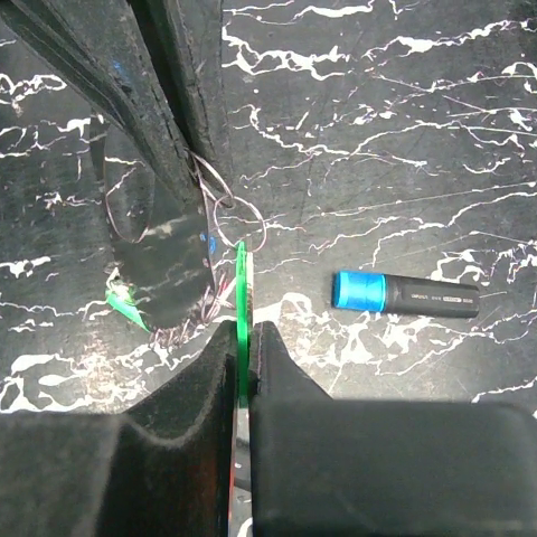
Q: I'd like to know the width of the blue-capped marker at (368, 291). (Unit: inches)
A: About 1.0 in
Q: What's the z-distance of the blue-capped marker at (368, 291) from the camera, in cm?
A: About 33.4 cm
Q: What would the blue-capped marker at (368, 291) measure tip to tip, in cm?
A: About 10.7 cm
